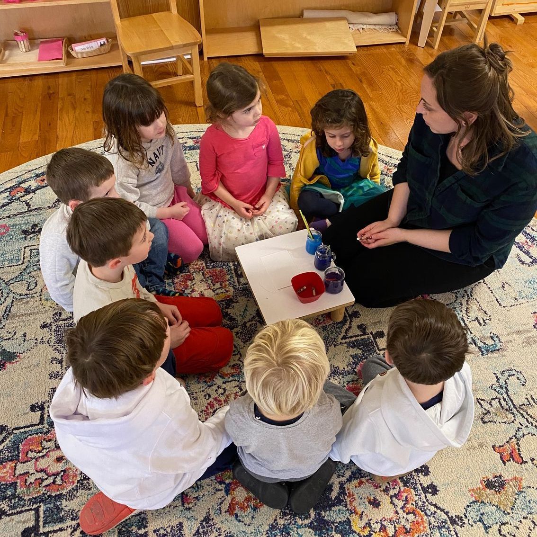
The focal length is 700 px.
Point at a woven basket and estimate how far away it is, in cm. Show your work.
Position in the image: (92, 52)
Edge pixels: (72, 55), (111, 45)
Apparent span = sqrt((111 - 72)^2 + (55 - 45)^2) = 40 px
Real span ≈ 18.5 cm
Distance from the camera = focal length * real span / apparent span = 700 * 18.5 / 40 = 323.8 cm
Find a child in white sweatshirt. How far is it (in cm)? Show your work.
Position in the image: (411, 394)
Edge pixels: (375, 475), (449, 308)
Apparent span = sqrt((449 - 375)^2 + (475 - 308)^2) = 183 px
Real span ≈ 43.3 cm
Distance from the camera = focal length * real span / apparent span = 700 * 43.3 / 183 = 165.6 cm
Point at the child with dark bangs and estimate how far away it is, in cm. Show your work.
Position in the image: (151, 161)
Edge pixels: (115, 77), (192, 260)
Apparent span = sqrt((192 - 115)^2 + (260 - 77)^2) = 199 px
Real span ≈ 63.3 cm
Distance from the camera = focal length * real span / apparent span = 700 * 63.3 / 199 = 222.7 cm
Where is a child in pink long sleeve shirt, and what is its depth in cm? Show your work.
Position in the image: (240, 165)
Edge pixels: (230, 64), (235, 259)
Apparent span = sqrt((235 - 230)^2 + (259 - 64)^2) = 195 px
Real span ≈ 65.4 cm
Distance from the camera = focal length * real span / apparent span = 700 * 65.4 / 195 = 234.8 cm
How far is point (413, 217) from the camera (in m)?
2.15
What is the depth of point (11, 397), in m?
2.05
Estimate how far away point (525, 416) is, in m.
2.03
